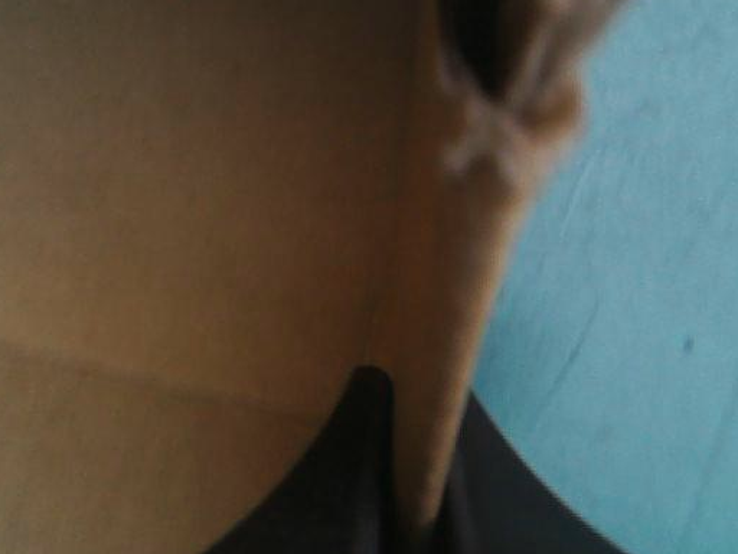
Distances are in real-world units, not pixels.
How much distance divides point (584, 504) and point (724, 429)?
0.050 m

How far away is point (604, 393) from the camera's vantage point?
0.228 metres

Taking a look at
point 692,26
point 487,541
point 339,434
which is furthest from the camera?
point 692,26

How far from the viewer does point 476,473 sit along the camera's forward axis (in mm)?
86

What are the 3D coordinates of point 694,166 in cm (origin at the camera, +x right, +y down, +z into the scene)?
(10.3, -3.5, 22.1)

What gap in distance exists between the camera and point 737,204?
0.726ft

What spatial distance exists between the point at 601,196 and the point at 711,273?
0.042m

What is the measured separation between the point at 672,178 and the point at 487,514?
0.176 metres

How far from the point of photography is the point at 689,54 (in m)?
0.218

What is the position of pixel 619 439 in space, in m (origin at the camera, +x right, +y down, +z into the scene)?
(0.080, 0.051, 0.228)

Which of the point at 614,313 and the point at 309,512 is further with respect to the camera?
the point at 614,313

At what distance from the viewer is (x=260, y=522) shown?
77mm

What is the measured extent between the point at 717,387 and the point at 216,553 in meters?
0.198

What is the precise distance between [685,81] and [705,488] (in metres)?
0.129

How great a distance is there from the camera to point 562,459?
0.754ft

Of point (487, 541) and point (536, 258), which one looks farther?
point (536, 258)

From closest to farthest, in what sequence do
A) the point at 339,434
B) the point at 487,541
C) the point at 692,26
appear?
the point at 487,541
the point at 339,434
the point at 692,26

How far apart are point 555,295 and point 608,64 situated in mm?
75

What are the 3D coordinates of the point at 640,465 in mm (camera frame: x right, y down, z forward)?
(86, 60, 229)

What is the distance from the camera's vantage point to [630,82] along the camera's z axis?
0.722 ft

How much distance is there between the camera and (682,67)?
21.9 centimetres

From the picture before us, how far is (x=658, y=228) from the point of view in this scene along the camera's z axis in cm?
22.3
